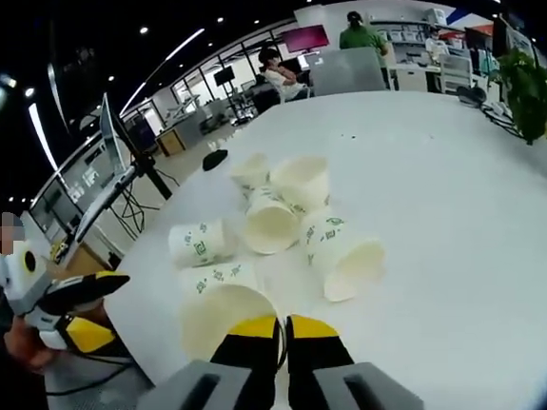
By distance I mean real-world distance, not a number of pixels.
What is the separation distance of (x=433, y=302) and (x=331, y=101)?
0.845m

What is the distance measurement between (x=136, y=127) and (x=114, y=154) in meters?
6.130

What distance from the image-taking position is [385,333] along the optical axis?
139 millimetres

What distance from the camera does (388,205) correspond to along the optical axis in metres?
0.256

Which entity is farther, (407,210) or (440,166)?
(440,166)

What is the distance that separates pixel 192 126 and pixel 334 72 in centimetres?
423.0

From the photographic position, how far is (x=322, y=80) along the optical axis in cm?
106.2

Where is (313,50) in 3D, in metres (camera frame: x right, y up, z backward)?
(0.533, 2.213, -2.192)

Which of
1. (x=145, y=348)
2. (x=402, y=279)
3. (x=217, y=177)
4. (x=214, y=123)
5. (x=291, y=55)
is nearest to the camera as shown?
(x=402, y=279)

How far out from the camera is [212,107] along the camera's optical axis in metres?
4.612

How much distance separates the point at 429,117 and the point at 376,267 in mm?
541

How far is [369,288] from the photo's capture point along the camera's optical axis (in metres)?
0.182

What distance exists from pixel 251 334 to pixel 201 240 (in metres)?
0.198

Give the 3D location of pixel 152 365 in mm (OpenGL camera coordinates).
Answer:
(-180, -227, -178)

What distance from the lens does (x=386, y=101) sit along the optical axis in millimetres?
600

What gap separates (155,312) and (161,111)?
635.9 centimetres

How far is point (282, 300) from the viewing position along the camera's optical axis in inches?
8.26

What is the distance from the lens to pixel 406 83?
1714 millimetres

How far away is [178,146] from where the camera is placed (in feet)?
14.203

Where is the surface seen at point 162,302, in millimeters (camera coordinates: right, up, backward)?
(-187, -157, -267)

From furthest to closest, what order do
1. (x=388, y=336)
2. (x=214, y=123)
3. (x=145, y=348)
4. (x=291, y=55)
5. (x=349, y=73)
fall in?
(x=214, y=123) > (x=291, y=55) > (x=349, y=73) > (x=145, y=348) > (x=388, y=336)

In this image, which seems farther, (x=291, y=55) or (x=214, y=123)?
(x=214, y=123)

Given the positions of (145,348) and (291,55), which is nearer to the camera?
(145,348)
